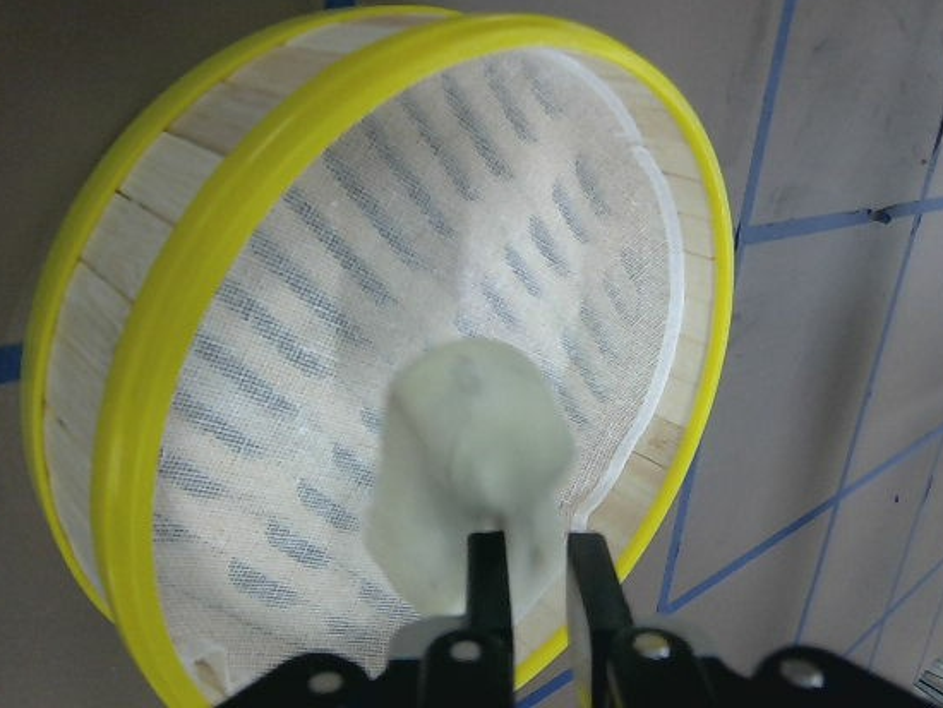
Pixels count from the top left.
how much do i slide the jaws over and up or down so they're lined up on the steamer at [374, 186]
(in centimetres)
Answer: For a straight-on approach to the steamer at [374, 186], shift the end effector 4.0 cm to the left and 8.2 cm up.
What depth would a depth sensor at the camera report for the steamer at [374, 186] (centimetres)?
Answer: The steamer at [374, 186] has a depth from the camera of 21.2 cm.
